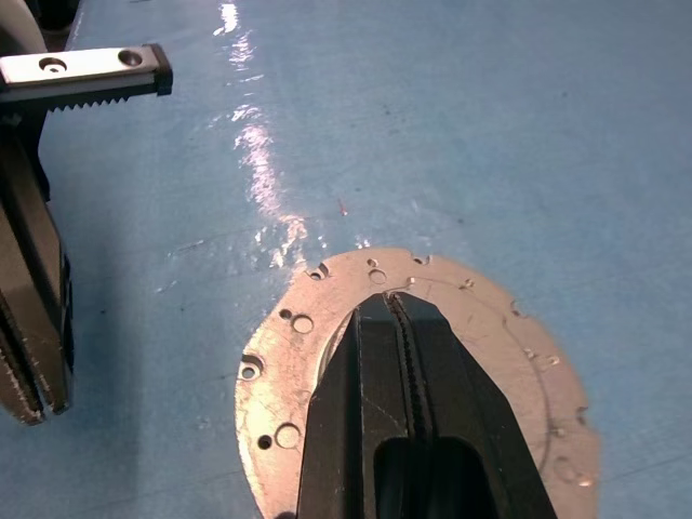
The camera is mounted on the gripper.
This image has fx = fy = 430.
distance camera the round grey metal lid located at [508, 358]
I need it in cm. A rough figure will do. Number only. 11
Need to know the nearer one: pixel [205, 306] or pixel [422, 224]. pixel [205, 306]
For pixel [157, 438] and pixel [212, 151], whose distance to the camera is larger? pixel [212, 151]
